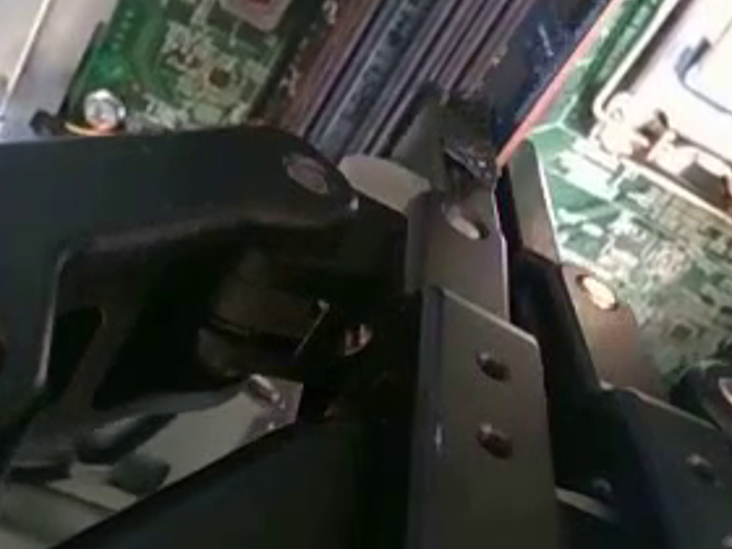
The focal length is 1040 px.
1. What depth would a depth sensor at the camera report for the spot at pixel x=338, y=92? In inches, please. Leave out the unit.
7.9
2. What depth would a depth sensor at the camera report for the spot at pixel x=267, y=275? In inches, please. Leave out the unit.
4.2
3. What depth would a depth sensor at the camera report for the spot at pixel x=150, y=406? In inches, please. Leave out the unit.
4.1
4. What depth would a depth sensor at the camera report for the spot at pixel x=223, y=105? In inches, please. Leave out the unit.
8.3
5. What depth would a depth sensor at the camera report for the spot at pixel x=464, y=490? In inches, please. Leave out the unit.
3.0
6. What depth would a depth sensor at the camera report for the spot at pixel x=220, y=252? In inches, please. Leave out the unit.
4.0
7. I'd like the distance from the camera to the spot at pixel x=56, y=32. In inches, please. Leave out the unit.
8.2
